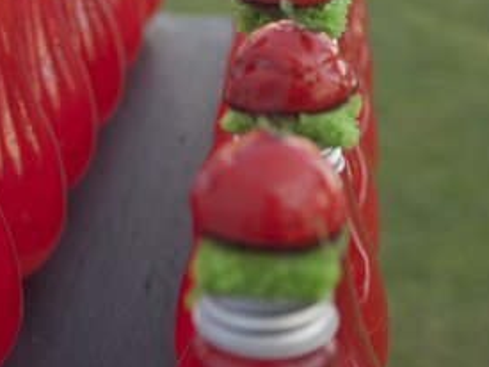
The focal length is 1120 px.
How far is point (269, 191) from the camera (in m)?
0.357
